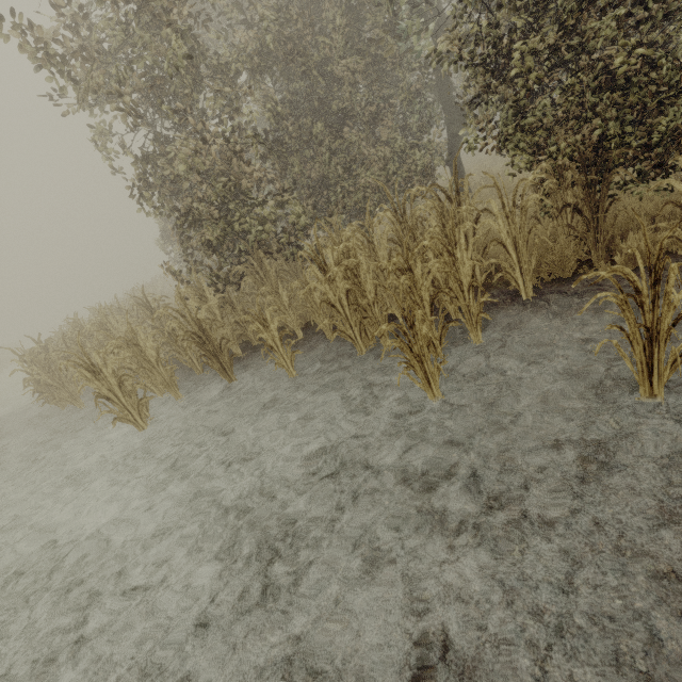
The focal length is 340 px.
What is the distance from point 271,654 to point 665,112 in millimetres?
6263

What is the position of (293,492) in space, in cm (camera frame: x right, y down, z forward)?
(-46, 148, 331)

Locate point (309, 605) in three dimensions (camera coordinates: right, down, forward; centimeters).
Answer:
(-22, 182, 234)

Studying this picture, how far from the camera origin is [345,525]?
276cm

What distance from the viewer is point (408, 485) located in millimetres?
2855

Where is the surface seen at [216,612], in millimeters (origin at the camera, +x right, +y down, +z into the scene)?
(-938, 2049, 2576)

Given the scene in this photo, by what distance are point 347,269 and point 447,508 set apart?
118 inches

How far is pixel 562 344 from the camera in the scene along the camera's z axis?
11.7ft

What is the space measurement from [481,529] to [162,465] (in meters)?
4.24

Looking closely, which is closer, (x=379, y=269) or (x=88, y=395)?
(x=379, y=269)

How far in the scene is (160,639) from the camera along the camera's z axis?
256cm

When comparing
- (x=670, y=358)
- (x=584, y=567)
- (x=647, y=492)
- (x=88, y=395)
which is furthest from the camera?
(x=88, y=395)

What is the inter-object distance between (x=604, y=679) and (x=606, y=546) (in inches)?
25.2

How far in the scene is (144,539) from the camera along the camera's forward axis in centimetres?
360

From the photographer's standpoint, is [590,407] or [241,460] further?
[241,460]

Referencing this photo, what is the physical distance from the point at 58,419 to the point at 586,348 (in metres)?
11.4

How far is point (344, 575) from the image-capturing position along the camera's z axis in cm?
242

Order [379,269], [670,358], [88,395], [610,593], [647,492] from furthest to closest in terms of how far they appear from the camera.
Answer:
1. [88,395]
2. [379,269]
3. [670,358]
4. [647,492]
5. [610,593]

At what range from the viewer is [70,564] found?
147 inches

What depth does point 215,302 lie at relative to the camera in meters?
6.82

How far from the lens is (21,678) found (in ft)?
9.05

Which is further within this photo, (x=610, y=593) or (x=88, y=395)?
(x=88, y=395)

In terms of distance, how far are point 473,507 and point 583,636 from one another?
0.86m
